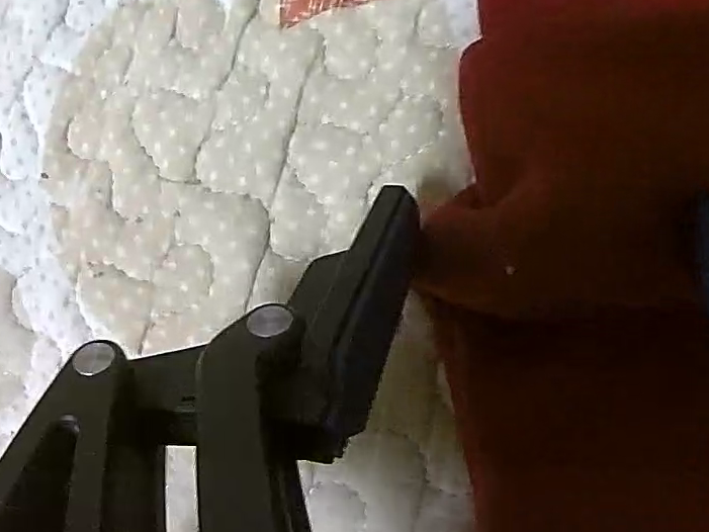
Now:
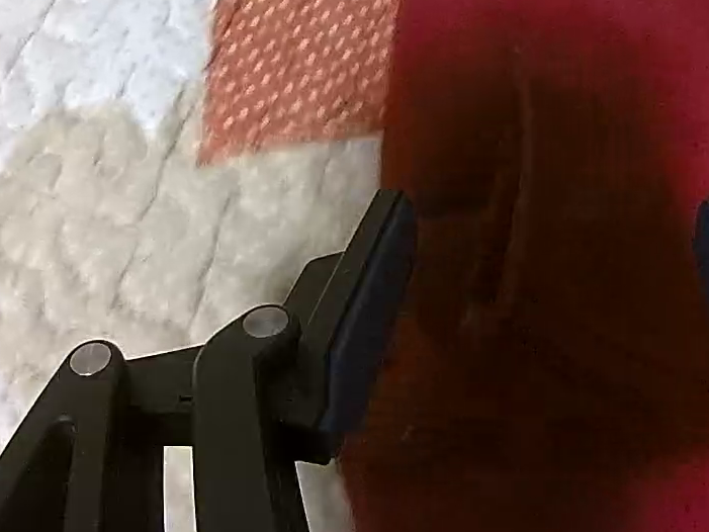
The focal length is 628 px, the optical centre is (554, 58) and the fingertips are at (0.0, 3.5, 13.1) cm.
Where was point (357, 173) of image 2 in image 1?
[454, 17]
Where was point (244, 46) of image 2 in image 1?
out of view
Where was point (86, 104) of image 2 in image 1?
out of view
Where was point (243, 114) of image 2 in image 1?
out of view
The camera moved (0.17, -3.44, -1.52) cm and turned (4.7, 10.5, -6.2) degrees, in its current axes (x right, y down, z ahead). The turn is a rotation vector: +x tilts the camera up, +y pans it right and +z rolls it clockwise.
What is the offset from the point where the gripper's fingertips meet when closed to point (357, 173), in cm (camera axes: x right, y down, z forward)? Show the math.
Same point in image 1: (454, 17)
Lens distortion: small
With the camera's turn undone = (454, 17) rotated by (-4.7, -10.5, 6.2) degrees = (334, 50)
Shift in y = 50 - 173 = -123 px
Pixels from centre = 50 - 58 = -8 px
Depth = (focal length · move down - pixels from centre · move ahead) / shift = (628 · (-3.44) - (-8) · (-1.52)) / (-123) = (-2160.32 - 12.16) / (-123) = -2172.48 / (-123) = 17.7 cm
Right of the camera ≈ -5.8 cm
Down from the camera ≈ 3.4 cm
Offset = (right, down, depth) - fingertips = (-5.8, 3.4, 17.7) - (0.0, 3.5, 13.1) = (-5.8, -0.1, 4.6) cm
Would closing now pinch that exact spot? no
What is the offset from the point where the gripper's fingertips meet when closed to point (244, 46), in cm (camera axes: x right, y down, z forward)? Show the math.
Same point in image 1: out of view, so can't triangulate
Depth by eye ≈ 17.4 cm
Right of the camera ≈ -9.4 cm
Down from the camera ≈ -0.4 cm
Offset = (right, down, depth) - fingertips = (-9.4, -0.4, 17.4) - (0.0, 3.5, 13.1) = (-9.4, -3.9, 4.3) cm
Would closing now pinch that exact spot? no
